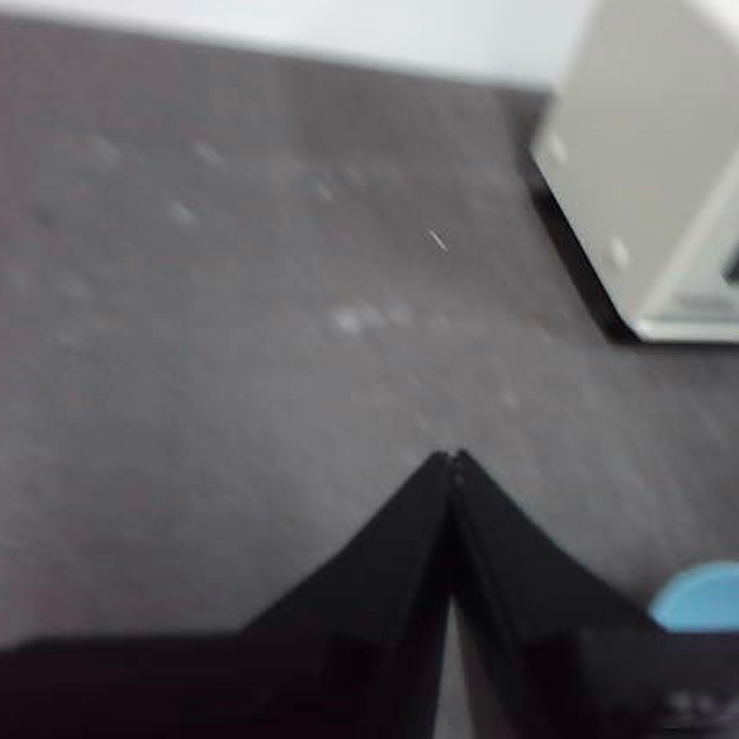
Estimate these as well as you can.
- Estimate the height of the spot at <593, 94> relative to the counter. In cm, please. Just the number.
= 10.5
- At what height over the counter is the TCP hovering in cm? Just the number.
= 21.7
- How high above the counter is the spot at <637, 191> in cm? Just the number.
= 9.1
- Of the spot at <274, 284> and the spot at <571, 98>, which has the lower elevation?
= spot at <274, 284>
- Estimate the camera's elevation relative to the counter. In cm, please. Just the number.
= 31.7
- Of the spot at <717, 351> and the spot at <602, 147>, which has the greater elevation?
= spot at <602, 147>
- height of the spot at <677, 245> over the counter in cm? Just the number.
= 9.2
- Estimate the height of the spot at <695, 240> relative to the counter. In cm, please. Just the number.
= 10.2
